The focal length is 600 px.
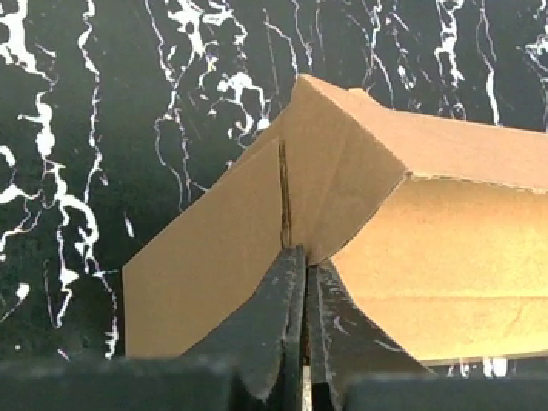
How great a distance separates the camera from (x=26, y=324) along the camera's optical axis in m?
0.288

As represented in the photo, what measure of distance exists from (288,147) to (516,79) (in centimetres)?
40.2

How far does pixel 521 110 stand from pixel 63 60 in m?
0.360

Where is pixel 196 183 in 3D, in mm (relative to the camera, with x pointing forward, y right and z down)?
(345, -44, -12)

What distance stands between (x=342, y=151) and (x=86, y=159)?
211 millimetres

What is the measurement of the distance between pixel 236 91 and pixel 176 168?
67 mm

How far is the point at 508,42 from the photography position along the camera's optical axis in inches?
20.10

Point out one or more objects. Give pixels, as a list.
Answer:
- box (547, 265)

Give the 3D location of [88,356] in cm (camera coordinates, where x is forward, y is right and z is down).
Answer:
(29.5, -8.8, 7.2)

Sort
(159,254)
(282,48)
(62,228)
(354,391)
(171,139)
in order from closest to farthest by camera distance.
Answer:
(354,391) < (159,254) < (62,228) < (171,139) < (282,48)

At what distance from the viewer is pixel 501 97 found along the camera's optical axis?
1.589ft

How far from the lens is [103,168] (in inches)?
12.75

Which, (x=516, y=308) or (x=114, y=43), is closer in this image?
(x=516, y=308)

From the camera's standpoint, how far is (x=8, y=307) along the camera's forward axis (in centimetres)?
28.6

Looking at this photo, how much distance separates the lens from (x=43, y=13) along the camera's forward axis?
333mm

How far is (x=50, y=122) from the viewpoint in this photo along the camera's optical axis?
0.318m

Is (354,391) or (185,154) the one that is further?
(185,154)

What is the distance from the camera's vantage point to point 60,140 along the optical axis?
0.318m
